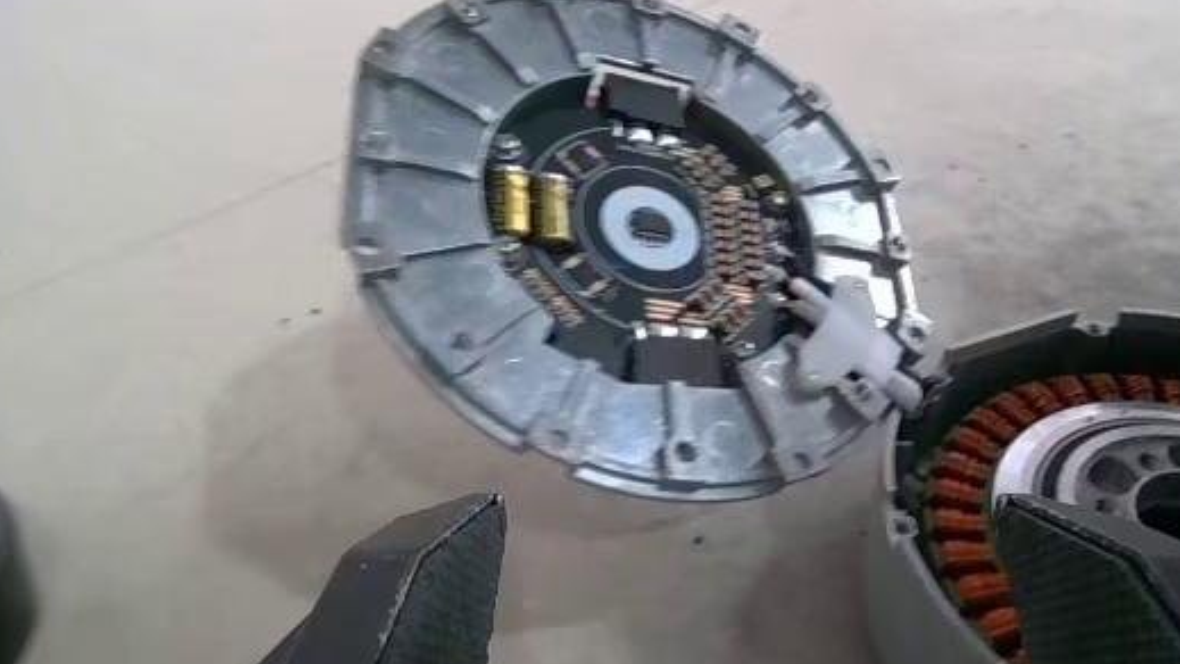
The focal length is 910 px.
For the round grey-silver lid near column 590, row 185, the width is 3.4 inches.
